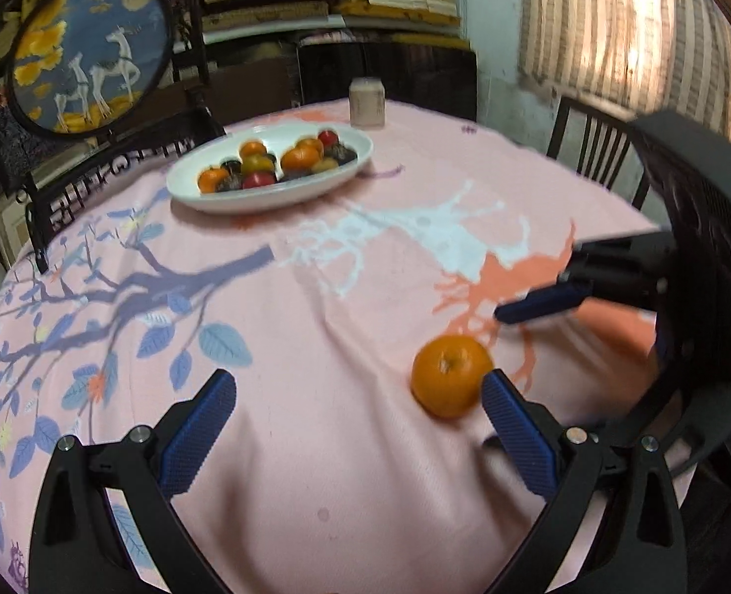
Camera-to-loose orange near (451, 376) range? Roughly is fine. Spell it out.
thirteen centimetres
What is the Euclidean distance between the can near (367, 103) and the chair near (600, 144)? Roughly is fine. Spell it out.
seventy-four centimetres
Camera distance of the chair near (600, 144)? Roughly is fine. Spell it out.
sixty-two centimetres
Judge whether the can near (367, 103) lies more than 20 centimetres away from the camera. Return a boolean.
true
